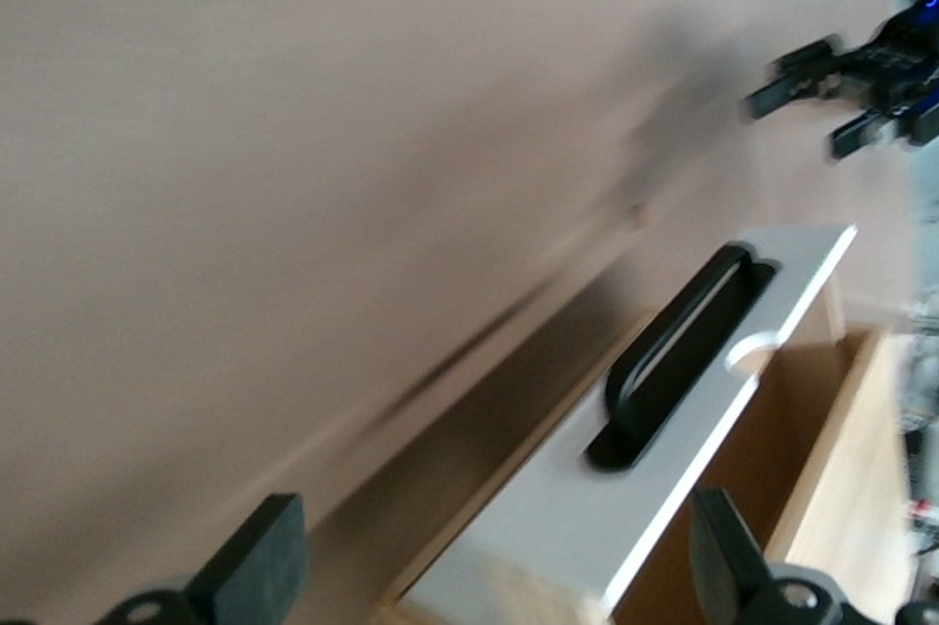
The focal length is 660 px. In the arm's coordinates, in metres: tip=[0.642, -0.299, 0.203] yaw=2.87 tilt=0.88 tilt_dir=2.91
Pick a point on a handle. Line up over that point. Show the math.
Handle: pixel (647, 382)
Where the gripper would land: (171, 382)
Gap right in the picture: about 0.180 m
Gap up in the picture: about -0.015 m
Picture right, in the arm's axes = (cos(yaw), sin(yaw)) = (cos(2.87), sin(2.87)) = (-0.963, 0.268)
Picture up, in the arm's axes = (-sin(yaw), cos(yaw)) = (-0.268, -0.963)
Move = gap right * picture right + gap up * picture up = 0.180 * (-0.963, 0.268) + (-0.015) * (-0.268, -0.963) = (-0.169, 0.063) m
Target = tip + move = (0.642, -0.299) + (-0.169, 0.063) = (0.473, -0.236) m
Distance to move = sqrt((-0.169)^2 + 0.063^2) = 0.180 m
Lined up before moving (within 0.02 m)? 0.180 >= 0.02, so no
